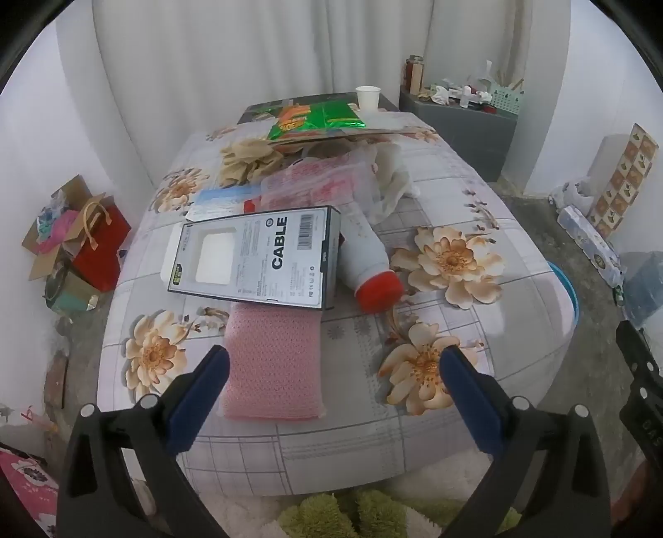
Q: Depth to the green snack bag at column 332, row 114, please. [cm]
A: Approximately 36.3 centimeters.
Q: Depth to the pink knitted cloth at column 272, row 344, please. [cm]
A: Approximately 19.2 centimeters.
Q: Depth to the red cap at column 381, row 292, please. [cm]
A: Approximately 20.1 centimeters.
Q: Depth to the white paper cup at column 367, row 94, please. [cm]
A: Approximately 58.6 centimeters.
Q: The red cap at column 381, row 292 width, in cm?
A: About 3.9 centimeters, judging by the image.
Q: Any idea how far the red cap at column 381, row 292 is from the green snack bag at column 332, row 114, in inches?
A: roughly 12.9 inches
